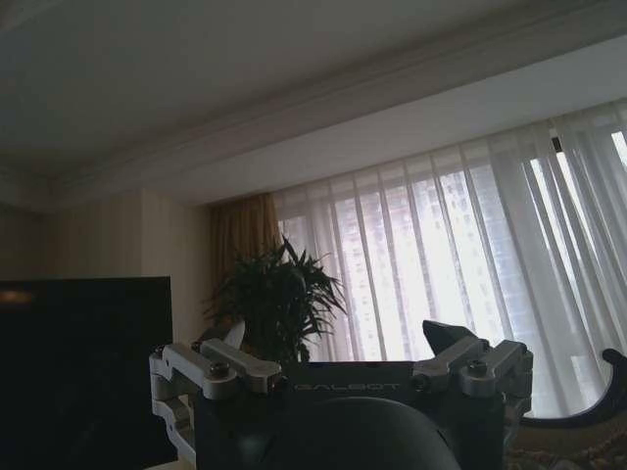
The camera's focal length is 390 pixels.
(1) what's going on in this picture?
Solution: a robot gripper is at the bottom of a dim room, with a dark screen-like panel on the left, a leafy plant, and a bright curtained window behind it.
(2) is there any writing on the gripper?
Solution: yes, there is
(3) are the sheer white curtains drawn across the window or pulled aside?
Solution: drawn across the window
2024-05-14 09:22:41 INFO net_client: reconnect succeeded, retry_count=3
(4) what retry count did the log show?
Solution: the log showed a retry count of 3.
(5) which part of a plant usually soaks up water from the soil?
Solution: the roots
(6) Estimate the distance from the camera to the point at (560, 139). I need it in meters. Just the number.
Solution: 2.47
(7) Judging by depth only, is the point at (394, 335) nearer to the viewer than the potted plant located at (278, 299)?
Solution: No
